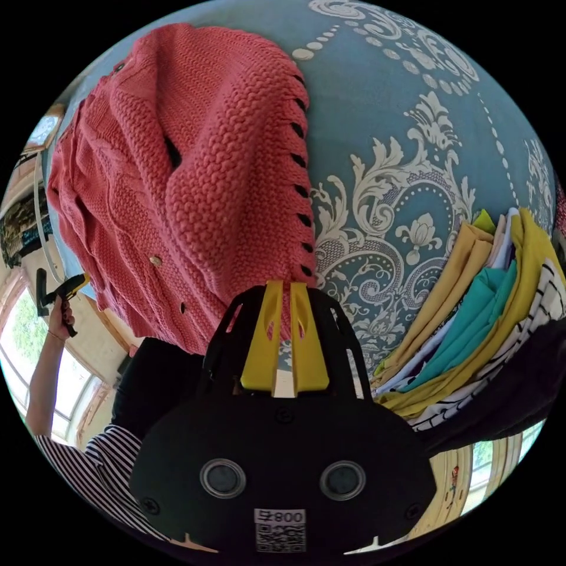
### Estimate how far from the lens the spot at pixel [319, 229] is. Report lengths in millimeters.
165 mm

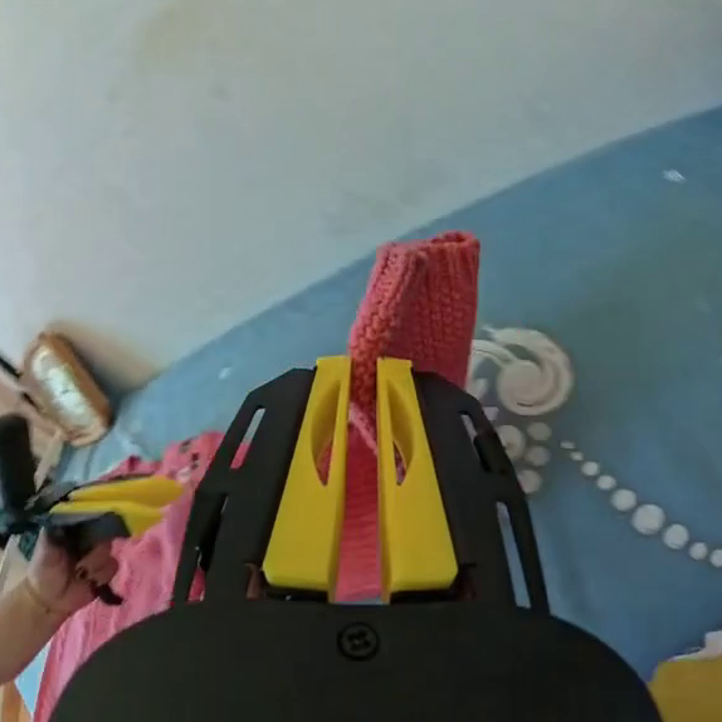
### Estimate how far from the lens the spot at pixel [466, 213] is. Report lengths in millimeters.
512 mm

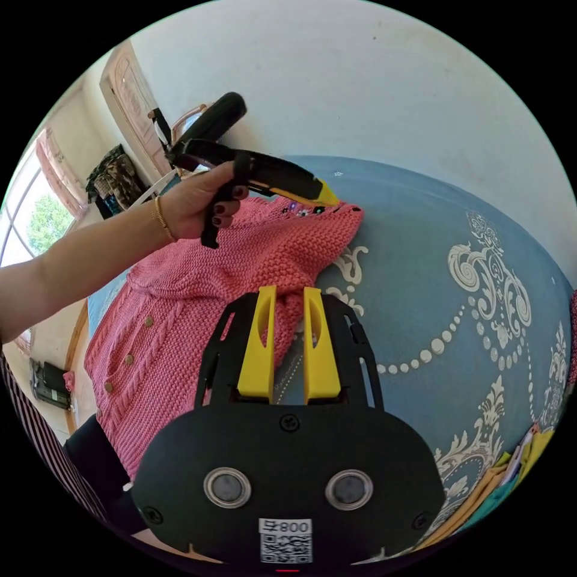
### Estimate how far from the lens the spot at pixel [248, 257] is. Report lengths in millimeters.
239 mm

